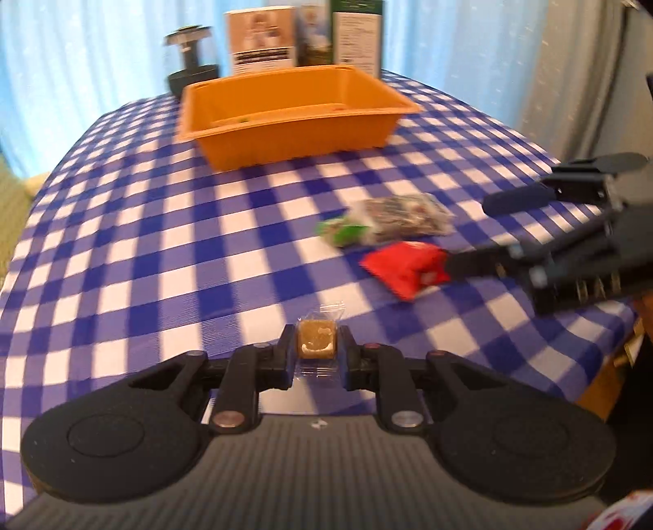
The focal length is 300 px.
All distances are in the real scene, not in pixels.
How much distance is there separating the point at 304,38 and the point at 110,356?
65.7 cm

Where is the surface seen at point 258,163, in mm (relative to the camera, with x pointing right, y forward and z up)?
(-68, 331, 108)

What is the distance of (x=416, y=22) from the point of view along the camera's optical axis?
0.70m

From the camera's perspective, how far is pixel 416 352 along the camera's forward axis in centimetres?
17.6

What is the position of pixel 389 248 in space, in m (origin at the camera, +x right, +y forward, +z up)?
(0.051, 0.214, 0.007)

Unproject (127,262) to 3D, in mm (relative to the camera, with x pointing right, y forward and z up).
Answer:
(-165, 228, -4)

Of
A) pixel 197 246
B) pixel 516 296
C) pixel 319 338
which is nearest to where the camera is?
pixel 319 338

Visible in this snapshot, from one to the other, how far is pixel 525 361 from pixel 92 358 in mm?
302

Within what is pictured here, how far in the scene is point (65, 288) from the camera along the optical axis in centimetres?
20.4

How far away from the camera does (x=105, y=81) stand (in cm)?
69.8

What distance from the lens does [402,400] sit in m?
0.07

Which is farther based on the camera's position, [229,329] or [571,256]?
[229,329]

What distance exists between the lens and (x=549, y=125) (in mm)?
907

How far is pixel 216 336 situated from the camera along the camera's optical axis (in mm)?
185

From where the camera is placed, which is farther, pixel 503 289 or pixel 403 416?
pixel 503 289

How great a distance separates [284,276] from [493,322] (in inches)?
6.16

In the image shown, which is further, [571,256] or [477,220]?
[477,220]

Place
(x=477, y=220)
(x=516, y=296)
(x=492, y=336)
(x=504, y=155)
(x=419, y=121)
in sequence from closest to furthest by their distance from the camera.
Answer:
1. (x=492, y=336)
2. (x=516, y=296)
3. (x=477, y=220)
4. (x=504, y=155)
5. (x=419, y=121)

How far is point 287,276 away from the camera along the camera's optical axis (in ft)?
0.73

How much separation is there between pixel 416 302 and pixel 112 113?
80.1 centimetres

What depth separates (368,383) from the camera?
92 mm

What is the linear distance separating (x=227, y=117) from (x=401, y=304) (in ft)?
1.28

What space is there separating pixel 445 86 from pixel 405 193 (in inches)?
32.46
